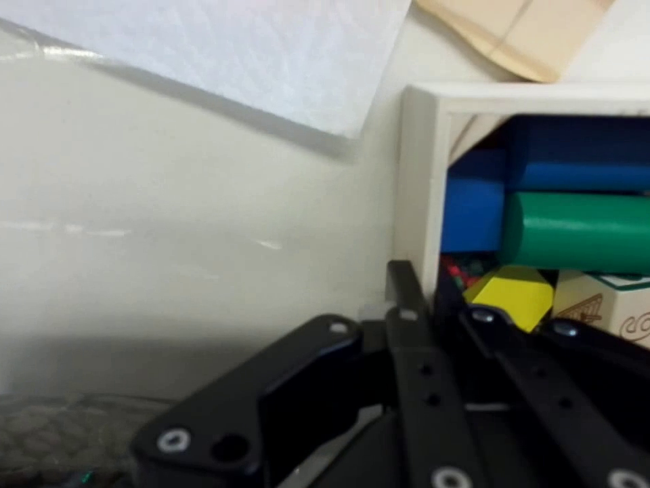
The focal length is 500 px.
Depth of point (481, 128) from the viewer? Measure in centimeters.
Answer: About 14.5 centimeters from the camera.
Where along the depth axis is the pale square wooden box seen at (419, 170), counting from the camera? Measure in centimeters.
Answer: Approximately 15.4 centimeters.
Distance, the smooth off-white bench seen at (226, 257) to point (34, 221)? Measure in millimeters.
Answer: About 80 millimeters, straight-line.
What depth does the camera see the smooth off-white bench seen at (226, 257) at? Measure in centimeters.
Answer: Approximately 21.0 centimeters.
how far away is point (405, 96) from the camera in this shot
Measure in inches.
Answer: It's 7.0 inches away.
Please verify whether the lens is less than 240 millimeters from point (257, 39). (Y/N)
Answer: Y.
